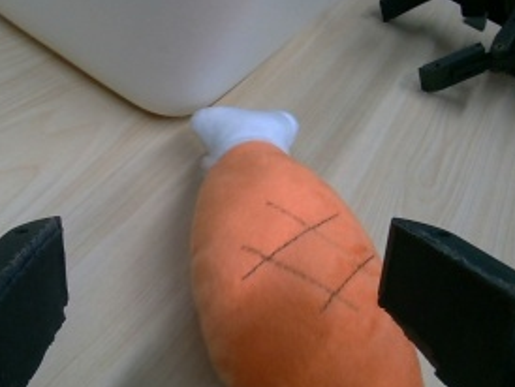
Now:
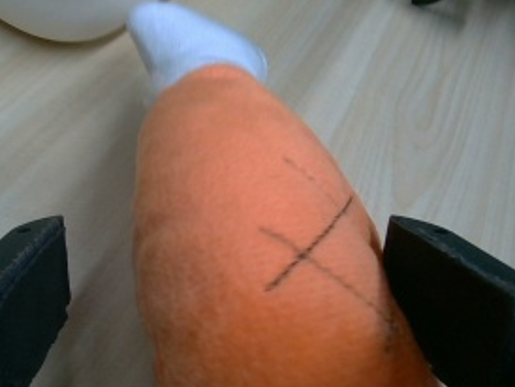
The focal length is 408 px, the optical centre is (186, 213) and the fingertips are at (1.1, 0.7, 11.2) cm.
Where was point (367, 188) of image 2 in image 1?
[381, 229]
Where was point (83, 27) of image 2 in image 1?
[179, 106]
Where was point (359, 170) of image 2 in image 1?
[376, 215]
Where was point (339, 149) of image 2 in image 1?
[361, 198]
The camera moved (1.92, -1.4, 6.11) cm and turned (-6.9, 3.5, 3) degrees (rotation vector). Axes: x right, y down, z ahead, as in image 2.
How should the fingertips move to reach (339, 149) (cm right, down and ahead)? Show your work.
In image 1: (361, 198)
Lens distortion: small
With the camera's turn undone = (361, 198) rotated by (6.9, -3.5, -3) degrees = (332, 141)
Disparity in y = 141 − 149 = -8 px, too small to triangulate
Depth by eye ≈ 16.8 cm
Right of the camera = (x − centre x) × depth / focal length = (339 − 186) × 16.8 / 408 = 6.3 cm
Down from the camera = (y − centre y) × depth / focal length = (149 − 213) × 16.8 / 408 = -2.6 cm
Offset = (right, down, depth) − fingertips = (6.3, -2.6, 16.8) − (1.1, 0.7, 11.2) = (5.2, -3.3, 5.6) cm
Would the fingertips close on that exact spot? no
